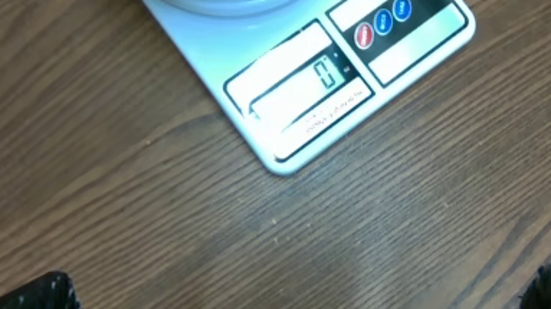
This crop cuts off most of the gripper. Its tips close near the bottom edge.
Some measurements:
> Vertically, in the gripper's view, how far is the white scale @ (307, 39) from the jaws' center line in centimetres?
up 0.4 cm
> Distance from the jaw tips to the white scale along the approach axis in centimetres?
19.2 cm
